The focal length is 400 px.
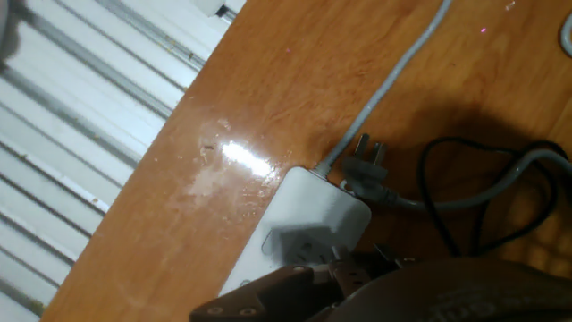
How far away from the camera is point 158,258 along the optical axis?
320mm

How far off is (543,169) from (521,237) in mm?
57

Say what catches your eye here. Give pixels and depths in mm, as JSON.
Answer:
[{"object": "grey plug", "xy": [365, 170], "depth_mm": 294}]

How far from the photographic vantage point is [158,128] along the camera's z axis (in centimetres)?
32.2

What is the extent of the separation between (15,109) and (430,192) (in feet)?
1.097

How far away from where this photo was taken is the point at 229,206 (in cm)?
32.1

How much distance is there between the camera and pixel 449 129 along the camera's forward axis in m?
0.324

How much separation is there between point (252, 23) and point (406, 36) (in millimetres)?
123

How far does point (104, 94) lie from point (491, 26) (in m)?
0.312

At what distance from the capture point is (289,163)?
1.054ft

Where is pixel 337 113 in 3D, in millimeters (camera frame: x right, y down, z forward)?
(37, -39, 322)

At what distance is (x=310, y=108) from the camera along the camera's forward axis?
32.2cm

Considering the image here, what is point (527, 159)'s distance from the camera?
29.7cm

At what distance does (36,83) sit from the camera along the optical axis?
319mm

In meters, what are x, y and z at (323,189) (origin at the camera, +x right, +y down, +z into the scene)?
(0.023, 0.019, 0.292)
